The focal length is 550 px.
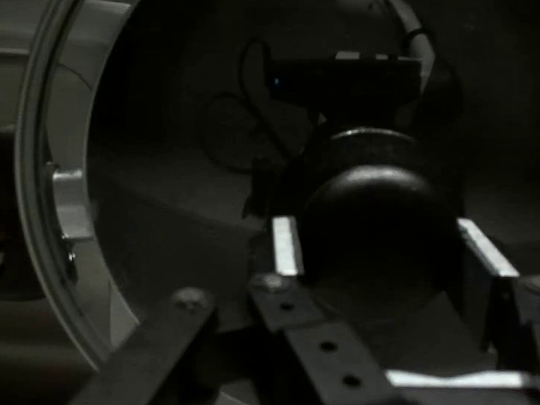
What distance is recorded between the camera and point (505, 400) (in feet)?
0.307

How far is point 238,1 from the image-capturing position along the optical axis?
0.206 meters

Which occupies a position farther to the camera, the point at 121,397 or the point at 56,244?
the point at 56,244

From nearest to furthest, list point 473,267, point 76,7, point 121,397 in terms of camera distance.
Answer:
point 121,397 < point 473,267 < point 76,7

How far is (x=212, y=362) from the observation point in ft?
0.378

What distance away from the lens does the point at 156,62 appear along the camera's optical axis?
8.41 inches

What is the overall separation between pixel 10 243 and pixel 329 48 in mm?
159

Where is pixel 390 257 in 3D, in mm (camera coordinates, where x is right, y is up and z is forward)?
(35, -16, 160)

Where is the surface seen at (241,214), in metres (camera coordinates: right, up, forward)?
(-0.012, -0.005, 0.229)

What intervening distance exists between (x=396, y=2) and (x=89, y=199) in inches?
5.66

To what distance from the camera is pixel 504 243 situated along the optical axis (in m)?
0.222

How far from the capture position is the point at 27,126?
210 mm

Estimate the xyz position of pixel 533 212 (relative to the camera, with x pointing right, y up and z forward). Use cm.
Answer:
(10.6, -0.4, 22.0)

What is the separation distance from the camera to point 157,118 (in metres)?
0.222

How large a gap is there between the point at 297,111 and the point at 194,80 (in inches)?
1.70

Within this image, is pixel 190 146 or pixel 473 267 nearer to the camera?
pixel 473 267

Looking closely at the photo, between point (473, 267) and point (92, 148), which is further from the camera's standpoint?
point (92, 148)

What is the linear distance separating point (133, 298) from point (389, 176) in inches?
5.03

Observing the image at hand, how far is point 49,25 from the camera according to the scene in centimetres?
19.9

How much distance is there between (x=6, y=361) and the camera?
59.2 centimetres

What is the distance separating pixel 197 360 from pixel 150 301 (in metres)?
0.128

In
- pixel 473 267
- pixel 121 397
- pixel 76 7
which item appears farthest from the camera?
pixel 76 7
